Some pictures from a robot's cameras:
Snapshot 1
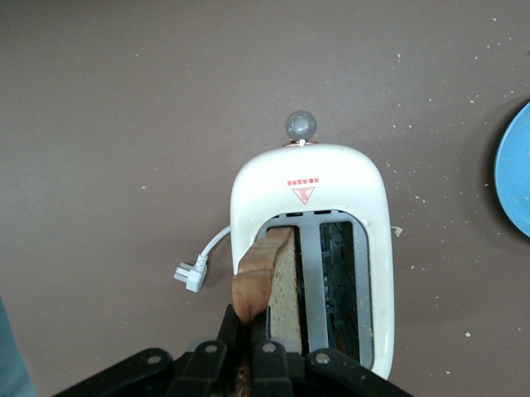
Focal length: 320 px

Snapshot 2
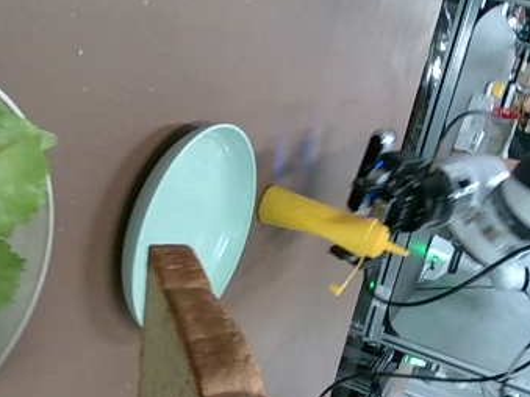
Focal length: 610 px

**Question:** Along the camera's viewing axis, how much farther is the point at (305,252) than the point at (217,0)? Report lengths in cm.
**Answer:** The point at (305,252) is farther by 45.7cm.

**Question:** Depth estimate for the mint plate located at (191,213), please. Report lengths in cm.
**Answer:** It's roughly 56.3cm from the lens.

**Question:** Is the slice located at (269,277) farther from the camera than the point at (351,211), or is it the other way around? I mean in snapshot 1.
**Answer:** My answer is the point at (351,211).

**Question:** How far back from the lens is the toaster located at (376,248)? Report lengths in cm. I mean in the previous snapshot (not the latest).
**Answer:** The toaster located at (376,248) sits about 24.8cm away.

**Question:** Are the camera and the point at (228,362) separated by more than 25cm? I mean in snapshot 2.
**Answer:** No.

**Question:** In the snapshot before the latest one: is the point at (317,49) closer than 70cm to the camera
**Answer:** Yes.

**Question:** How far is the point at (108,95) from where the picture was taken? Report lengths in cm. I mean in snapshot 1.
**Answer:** Maybe 40.8cm.

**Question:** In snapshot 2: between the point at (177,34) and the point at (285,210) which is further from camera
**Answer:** The farther one is the point at (285,210).

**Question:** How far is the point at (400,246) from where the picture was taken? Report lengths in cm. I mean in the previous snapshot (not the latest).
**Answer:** Around 40.7cm.

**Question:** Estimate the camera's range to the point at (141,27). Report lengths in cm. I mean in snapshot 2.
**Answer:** It's about 43.7cm away.

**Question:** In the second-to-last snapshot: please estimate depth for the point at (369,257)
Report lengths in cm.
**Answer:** It's roughly 24.9cm from the lens.

